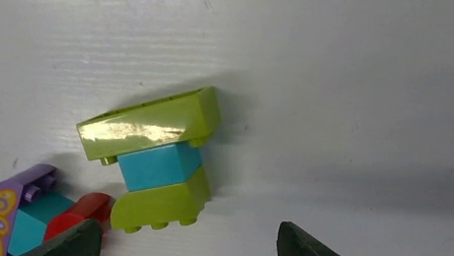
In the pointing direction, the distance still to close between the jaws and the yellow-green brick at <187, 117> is 5.5 cm.
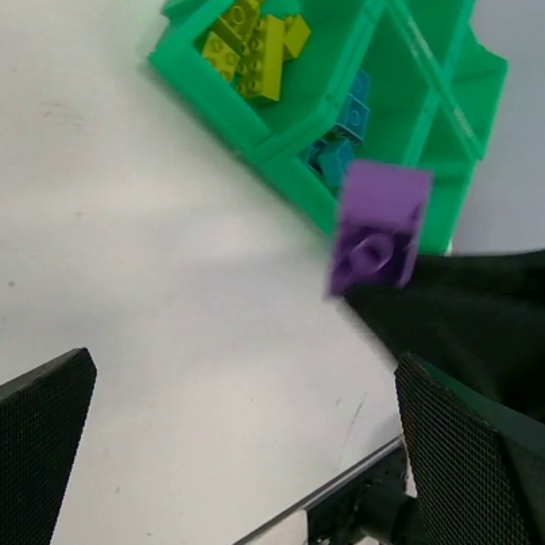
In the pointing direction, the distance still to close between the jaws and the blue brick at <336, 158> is 30.8 cm.
